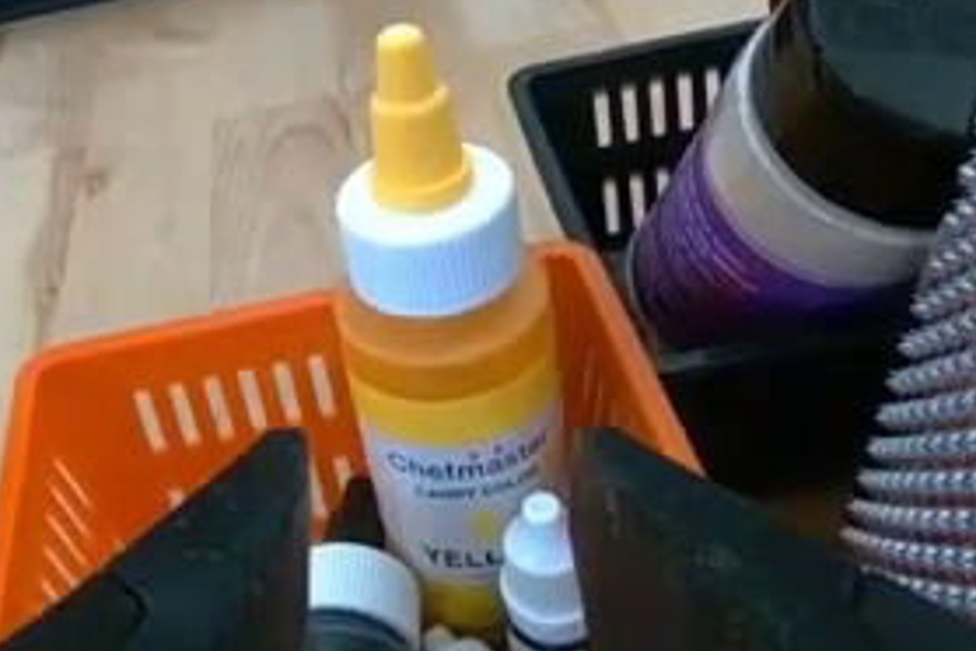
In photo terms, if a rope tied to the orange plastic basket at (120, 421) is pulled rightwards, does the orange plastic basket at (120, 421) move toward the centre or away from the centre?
Toward the centre
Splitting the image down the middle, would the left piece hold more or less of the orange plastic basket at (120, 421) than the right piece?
More
